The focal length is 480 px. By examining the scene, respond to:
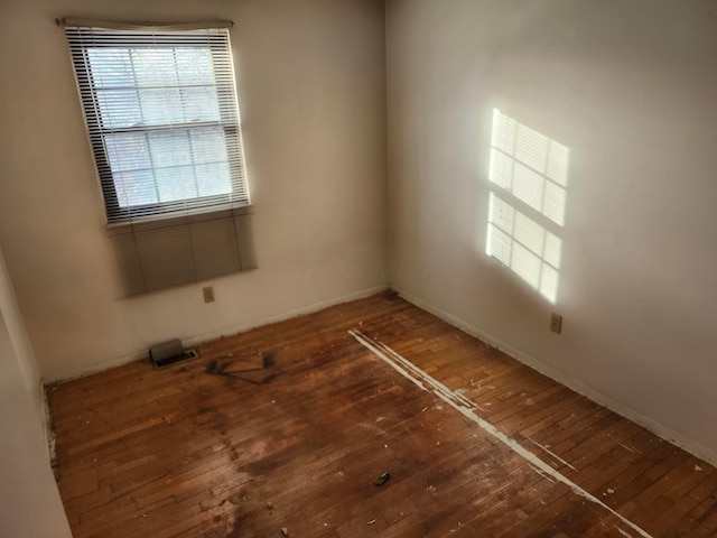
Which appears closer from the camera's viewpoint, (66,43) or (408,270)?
(66,43)

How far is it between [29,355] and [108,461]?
0.89 m

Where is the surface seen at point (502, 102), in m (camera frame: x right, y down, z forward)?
(0.82, -0.95, 2.73)

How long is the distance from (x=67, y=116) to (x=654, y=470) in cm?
344

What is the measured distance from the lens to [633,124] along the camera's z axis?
211 centimetres

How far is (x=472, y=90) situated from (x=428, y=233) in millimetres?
1076

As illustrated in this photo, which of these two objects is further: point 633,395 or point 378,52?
point 378,52

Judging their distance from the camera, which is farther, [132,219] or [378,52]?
[378,52]

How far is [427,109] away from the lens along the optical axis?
129 inches

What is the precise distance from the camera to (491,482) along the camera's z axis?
206 cm

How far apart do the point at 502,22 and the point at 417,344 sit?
2.01 meters

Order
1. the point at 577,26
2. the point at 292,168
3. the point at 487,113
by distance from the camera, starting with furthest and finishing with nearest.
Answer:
the point at 292,168 → the point at 487,113 → the point at 577,26

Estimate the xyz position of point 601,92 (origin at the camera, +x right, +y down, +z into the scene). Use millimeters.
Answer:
(1125, -818, 2209)

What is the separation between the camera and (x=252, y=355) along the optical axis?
3205 mm

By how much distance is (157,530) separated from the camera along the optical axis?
6.23 ft

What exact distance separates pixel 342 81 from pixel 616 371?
2570 mm

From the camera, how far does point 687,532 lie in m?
1.79

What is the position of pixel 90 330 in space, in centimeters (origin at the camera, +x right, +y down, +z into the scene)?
(-170, 39, 301)

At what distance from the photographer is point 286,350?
3262 mm

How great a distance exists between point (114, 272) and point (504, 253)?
2436 millimetres

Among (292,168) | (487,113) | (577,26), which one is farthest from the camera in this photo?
(292,168)

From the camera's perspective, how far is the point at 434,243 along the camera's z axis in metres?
3.55

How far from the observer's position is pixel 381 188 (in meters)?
3.86
